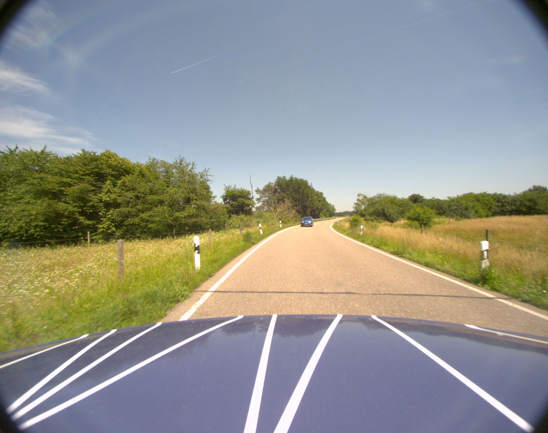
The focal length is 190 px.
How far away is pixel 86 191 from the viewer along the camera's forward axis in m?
17.4

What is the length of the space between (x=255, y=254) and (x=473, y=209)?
6264 cm

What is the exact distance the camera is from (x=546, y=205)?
177 ft

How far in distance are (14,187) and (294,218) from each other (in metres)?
36.9

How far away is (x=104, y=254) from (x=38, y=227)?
33.4 ft

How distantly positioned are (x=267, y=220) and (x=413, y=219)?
71.2 ft

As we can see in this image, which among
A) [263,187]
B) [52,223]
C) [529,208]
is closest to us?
[52,223]

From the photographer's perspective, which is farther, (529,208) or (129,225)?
(529,208)

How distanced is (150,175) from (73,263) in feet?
46.7

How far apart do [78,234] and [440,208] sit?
70611 millimetres

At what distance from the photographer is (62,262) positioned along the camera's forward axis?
10531 millimetres

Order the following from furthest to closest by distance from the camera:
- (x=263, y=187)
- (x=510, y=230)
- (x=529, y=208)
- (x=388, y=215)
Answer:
1. (x=529, y=208)
2. (x=263, y=187)
3. (x=388, y=215)
4. (x=510, y=230)

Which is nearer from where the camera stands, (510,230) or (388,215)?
(510,230)

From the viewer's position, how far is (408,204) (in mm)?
69749

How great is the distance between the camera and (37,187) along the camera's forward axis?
55.9ft

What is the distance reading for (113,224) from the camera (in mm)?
18988

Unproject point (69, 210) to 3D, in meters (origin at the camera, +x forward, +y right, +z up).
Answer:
(16.29, -17.40, 0.73)

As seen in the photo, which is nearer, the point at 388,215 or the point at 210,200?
the point at 210,200

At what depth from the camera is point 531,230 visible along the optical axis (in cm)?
1639

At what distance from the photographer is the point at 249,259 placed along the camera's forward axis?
285 inches

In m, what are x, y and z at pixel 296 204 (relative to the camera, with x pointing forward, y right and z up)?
(47.74, 5.24, 3.37)

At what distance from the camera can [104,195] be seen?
1828 centimetres

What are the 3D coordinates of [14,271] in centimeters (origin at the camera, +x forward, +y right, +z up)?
(889, -1206, -243)
